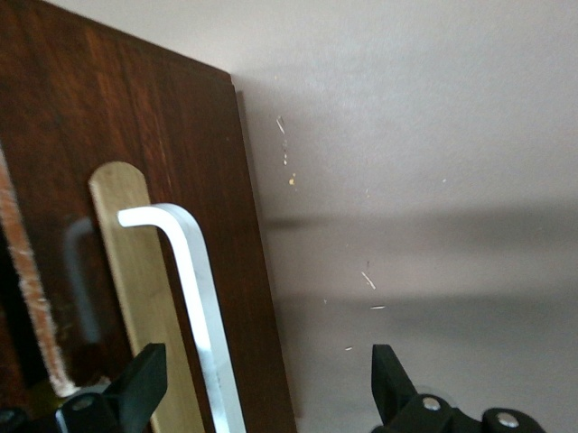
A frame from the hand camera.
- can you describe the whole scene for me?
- a dark brown wooden door stands on the left, with a pale curved handle mounted on a tan plate. behind it is a plain grey wall with soft shadows and some small chips or marks. two black gripper fingers poke in along the bottom.
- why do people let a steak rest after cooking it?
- resting helps the meat keep more of its juices when you cut it.
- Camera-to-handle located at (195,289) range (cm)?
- 14.3 cm
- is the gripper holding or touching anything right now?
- it doesn't look like it's holding anything, its fingers are open and apart.
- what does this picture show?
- a close-up view of a dark wooden door with a light metal-looking handle next to a scuffed grey wall, seen from a gripper's camera.
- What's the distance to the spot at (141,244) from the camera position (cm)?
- 15.4 cm
